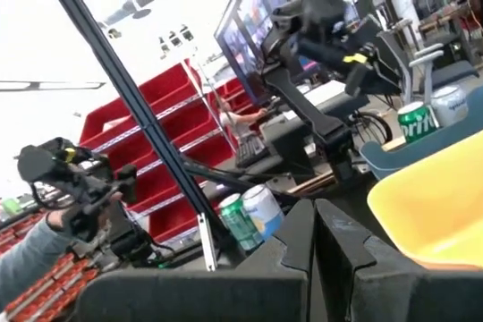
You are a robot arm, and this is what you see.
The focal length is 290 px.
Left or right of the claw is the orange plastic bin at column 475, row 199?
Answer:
Right
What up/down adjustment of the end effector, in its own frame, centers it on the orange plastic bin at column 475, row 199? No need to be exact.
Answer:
Down: 0.13 m
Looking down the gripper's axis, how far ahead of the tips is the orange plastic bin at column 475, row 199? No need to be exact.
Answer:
0.24 m
